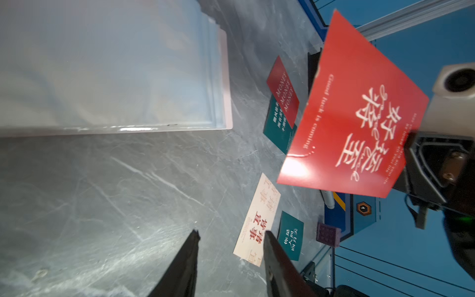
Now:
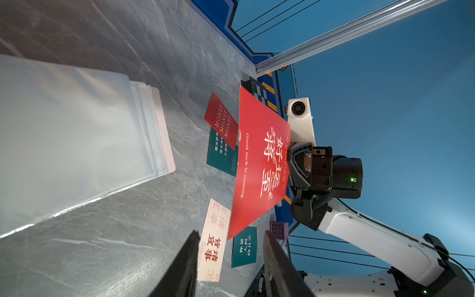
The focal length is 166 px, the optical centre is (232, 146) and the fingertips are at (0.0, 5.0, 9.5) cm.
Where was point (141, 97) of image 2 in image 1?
[210, 34]
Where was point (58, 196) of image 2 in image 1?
[120, 109]
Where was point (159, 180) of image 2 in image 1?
[216, 134]
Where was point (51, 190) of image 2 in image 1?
[115, 99]
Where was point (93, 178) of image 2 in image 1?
[155, 104]
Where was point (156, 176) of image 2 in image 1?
[213, 127]
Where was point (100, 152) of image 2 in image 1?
[165, 79]
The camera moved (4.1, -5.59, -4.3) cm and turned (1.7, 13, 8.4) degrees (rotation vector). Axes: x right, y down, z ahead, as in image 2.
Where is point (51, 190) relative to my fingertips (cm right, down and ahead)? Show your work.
Same point in image 1: (115, 99)
Lens distortion: small, but non-square pixels can throw off triangulation
Estimated depth ~ 15.9 cm
Right of the camera ~ -17.3 cm
Down from the camera ~ 4.0 cm
Offset = (right, down, depth) - fingertips = (-17.3, 4.0, 15.9) - (0.0, 5.0, 9.5) = (-17.3, -1.0, 6.4) cm
Between the fingers? no
